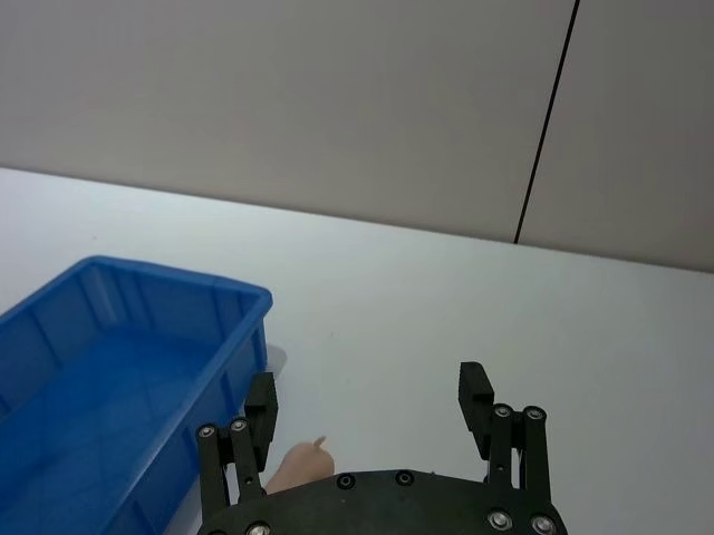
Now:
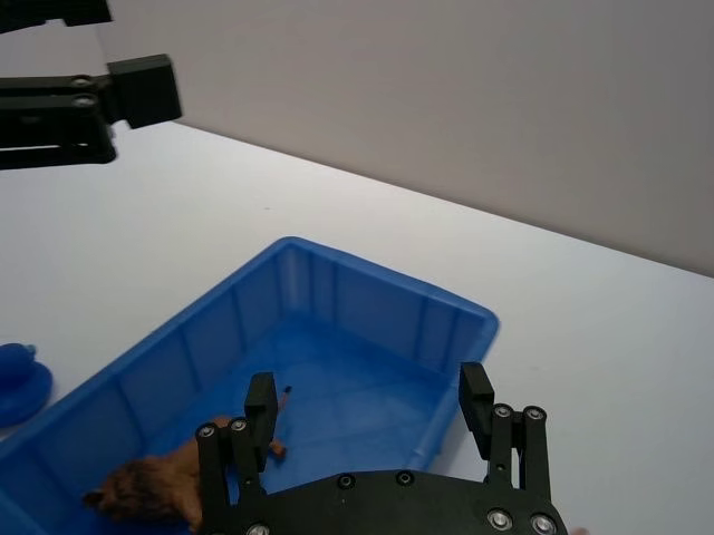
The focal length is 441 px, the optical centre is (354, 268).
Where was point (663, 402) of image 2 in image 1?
[426, 338]
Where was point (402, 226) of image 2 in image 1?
[225, 235]
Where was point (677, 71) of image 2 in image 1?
[409, 80]
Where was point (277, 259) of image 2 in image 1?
[81, 278]
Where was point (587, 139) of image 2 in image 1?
[363, 139]
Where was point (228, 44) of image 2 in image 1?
[33, 84]
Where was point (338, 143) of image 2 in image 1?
[164, 168]
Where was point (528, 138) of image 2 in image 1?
[320, 144]
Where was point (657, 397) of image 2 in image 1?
[423, 335]
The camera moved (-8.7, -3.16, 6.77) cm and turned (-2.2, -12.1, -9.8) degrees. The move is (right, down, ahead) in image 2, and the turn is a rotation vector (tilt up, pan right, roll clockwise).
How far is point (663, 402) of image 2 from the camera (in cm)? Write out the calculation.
In image 1: (426, 338)
Lens distortion: small
With the camera's turn undone = (426, 338) rotated by (2.2, 12.1, 9.8) degrees = (513, 344)
Parallax in x = 513 - 663 = -150 px
Pixels from centre = 513 - 354 = 159 px
Depth = (focal length * move right - pixels from centre * move ahead) / parallax = (441 * (-8.7) - 159 * 6.77) / (-150) = (-3836.7 - 1076.43) / (-150) = -4913.13 / (-150) = 32.8 cm
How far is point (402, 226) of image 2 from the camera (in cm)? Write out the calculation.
In image 1: (225, 235)
Lens distortion: small
With the camera's turn undone = (225, 235) rotated by (2.2, 12.1, 9.8) degrees = (329, 206)
Parallax in x = 329 - 402 = -73 px
Pixels from centre = 329 - 354 = -25 px
Depth = (focal length * move right - pixels from centre * move ahead) / parallax = (441 * (-8.7) - (-25) * 6.77) / (-73) = (-3836.7 - (-169.25)) / (-73) = -3667.45 / (-73) = 50.2 cm
